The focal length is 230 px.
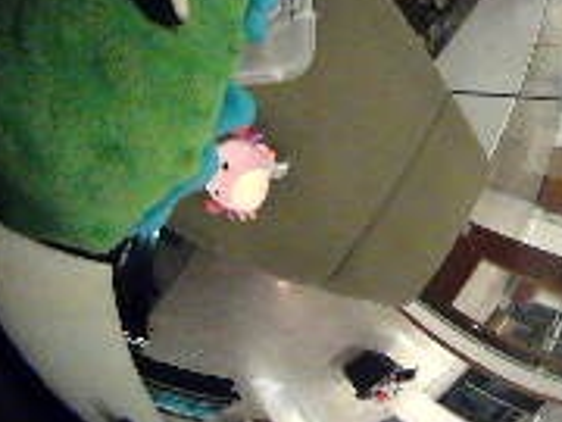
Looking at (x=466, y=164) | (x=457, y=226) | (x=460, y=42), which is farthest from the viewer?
(x=460, y=42)

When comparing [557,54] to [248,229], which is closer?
[248,229]

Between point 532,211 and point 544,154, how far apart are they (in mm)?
776

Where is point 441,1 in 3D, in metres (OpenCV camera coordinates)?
(3.347, -4.228, 2.746)

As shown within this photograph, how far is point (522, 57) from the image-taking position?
55.84 inches

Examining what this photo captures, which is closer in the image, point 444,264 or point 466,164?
point 466,164

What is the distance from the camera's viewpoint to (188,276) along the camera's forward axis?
1130 mm

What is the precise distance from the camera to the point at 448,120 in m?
0.597

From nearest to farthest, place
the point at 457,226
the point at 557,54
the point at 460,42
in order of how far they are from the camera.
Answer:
1. the point at 457,226
2. the point at 557,54
3. the point at 460,42

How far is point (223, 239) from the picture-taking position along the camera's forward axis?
0.556m

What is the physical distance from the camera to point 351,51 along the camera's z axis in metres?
0.416

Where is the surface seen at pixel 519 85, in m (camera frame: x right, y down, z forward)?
(2.663, -1.098, 1.468)

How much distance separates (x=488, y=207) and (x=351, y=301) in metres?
1.605

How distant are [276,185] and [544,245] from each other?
3.658 metres

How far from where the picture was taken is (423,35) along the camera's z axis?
303.7 cm

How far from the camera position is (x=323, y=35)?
0.385 metres

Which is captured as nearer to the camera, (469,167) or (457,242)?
(469,167)

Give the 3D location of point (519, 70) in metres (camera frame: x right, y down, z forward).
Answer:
(2.819, -1.347, 1.462)

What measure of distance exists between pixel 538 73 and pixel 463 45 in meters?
1.332

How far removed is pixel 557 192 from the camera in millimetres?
1404

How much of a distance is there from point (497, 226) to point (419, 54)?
7.324 feet

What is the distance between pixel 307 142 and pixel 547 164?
278.4 centimetres

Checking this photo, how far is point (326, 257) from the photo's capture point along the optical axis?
26.41 inches
